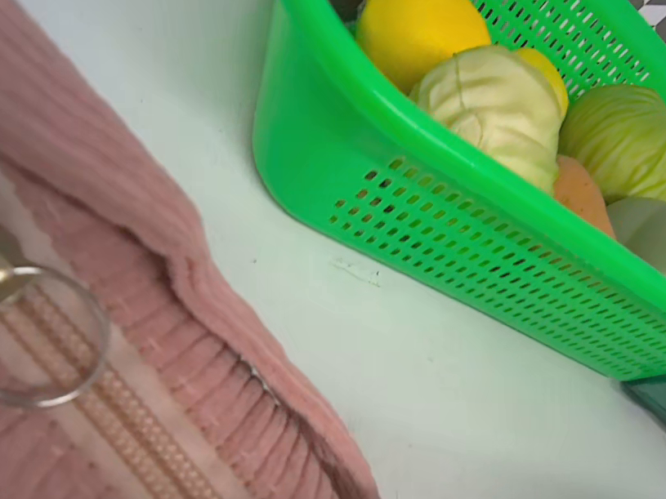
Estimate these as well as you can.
The depth of the surface at column 396, row 478 is 242 mm.
The real-world distance between the surface at column 396, row 478 and the surface at column 359, row 82 is approximately 160 mm.
distance from the surface at column 319, row 91 to the surface at column 660, row 316 is roughly 211 mm
The depth at the surface at column 359, row 82 is 183 mm.
